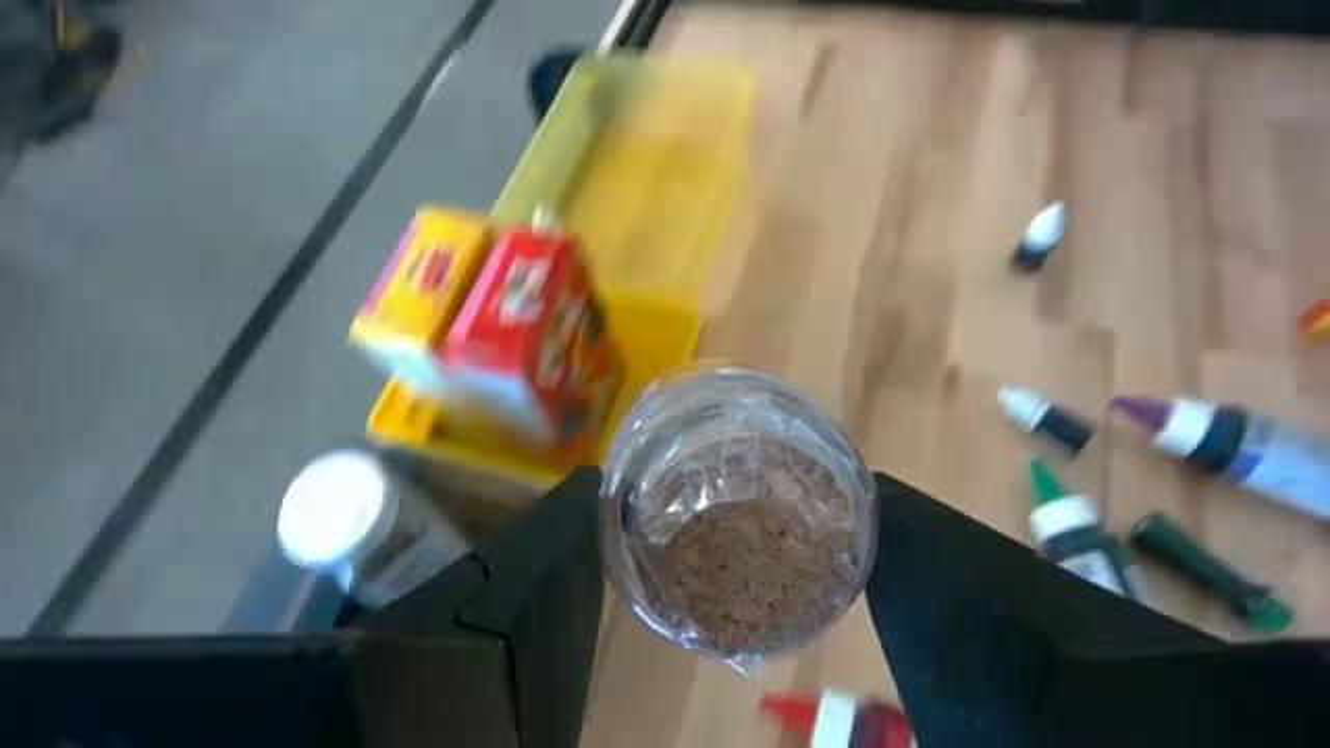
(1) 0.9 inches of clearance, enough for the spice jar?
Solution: No
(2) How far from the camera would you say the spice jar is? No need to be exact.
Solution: 3 inches
